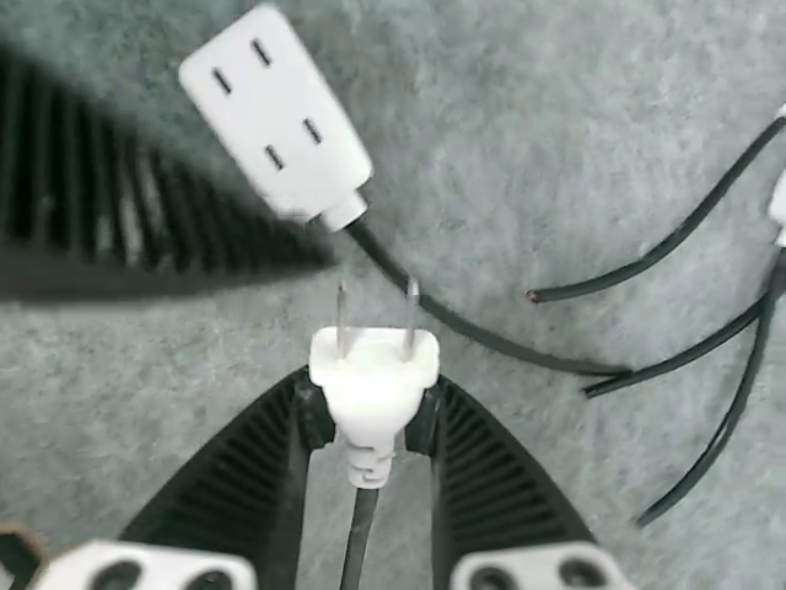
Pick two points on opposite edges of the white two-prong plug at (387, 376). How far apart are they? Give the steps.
Actual size: about 2.6 cm
Opposite edges: (326, 399), (439, 357)
Size in the image = sqrt((439 - 326)^2 + (399 - 357)^2) = 121 px
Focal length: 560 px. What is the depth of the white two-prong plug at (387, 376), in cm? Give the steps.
Distance = focal length * actual size / size in the image = 560 * 2.6 / 121 = 12.0 cm
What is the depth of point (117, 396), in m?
0.170
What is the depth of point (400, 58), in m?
0.173
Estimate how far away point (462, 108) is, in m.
0.181
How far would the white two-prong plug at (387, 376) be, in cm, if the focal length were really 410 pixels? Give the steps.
Distance = focal length * actual size / size in the image = 410 * 2.6 / 121 = 8.8 cm
